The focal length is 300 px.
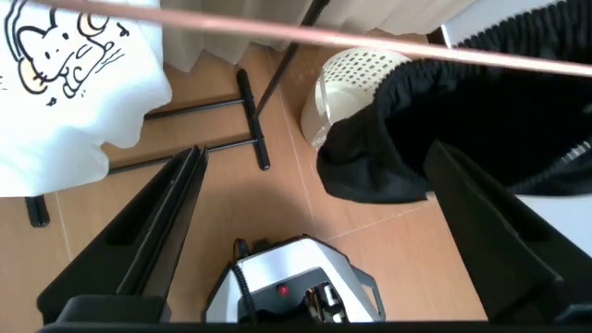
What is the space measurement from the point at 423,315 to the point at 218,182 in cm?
103.5

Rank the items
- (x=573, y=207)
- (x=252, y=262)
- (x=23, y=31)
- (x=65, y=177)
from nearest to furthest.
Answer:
(x=23, y=31) < (x=65, y=177) < (x=252, y=262) < (x=573, y=207)

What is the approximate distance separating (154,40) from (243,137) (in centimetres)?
55.4

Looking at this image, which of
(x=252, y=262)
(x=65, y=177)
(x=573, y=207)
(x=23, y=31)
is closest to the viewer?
(x=23, y=31)

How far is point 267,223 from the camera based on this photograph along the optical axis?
1170 millimetres

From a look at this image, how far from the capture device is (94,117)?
566 millimetres

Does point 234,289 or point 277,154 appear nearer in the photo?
point 234,289

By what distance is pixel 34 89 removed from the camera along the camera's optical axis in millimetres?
391

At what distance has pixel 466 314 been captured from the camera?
53.61 inches

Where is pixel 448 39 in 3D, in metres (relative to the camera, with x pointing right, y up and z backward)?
(0.731, 0.600, -1.433)

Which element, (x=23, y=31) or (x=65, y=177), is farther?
(x=65, y=177)

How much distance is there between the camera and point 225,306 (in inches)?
37.70

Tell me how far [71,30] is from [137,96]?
27.5 centimetres

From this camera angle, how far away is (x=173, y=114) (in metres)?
1.100

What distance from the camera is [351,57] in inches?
42.06

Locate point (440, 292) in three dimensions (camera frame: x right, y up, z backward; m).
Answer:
(0.657, -0.568, -1.349)

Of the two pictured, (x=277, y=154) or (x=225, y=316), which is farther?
(x=277, y=154)

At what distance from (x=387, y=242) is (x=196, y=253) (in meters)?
0.787

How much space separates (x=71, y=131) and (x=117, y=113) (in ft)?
0.435

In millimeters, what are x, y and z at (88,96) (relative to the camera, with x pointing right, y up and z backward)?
(-349, 118, -514)

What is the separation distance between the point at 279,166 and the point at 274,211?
18.2cm

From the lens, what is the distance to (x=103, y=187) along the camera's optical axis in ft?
3.432

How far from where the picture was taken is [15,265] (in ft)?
3.109
